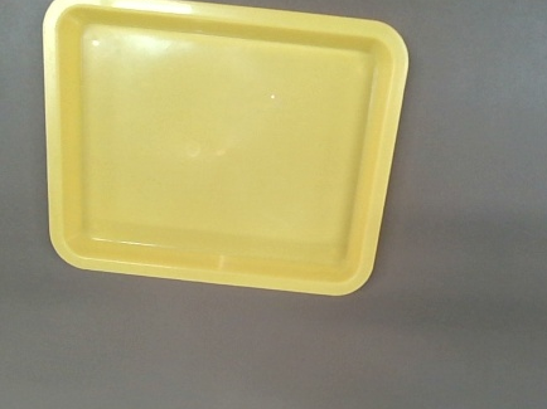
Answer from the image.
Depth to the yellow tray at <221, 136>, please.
Approximately 49.0 centimetres.
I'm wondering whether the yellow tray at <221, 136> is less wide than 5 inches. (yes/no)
no
